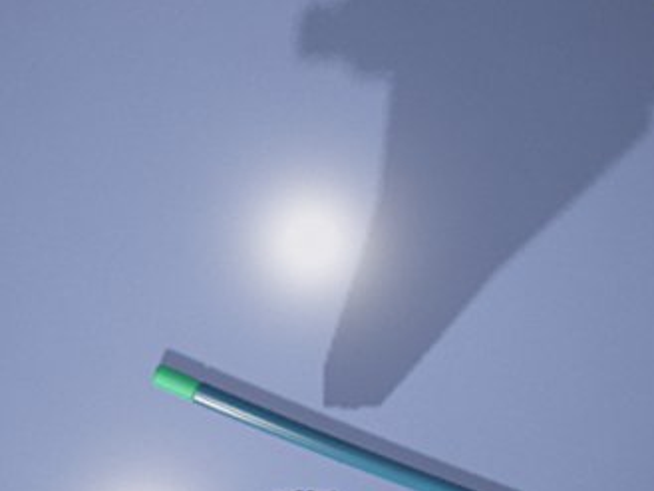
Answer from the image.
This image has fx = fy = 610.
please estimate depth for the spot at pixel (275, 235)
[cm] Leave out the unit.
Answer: 18.5
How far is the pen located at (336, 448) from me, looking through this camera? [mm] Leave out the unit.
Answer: 185
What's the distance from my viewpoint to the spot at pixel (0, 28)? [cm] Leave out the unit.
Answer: 17.5
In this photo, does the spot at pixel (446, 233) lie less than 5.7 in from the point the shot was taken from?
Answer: No.
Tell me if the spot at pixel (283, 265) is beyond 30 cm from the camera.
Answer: No.
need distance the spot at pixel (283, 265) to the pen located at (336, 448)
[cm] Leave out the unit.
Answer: 6.0
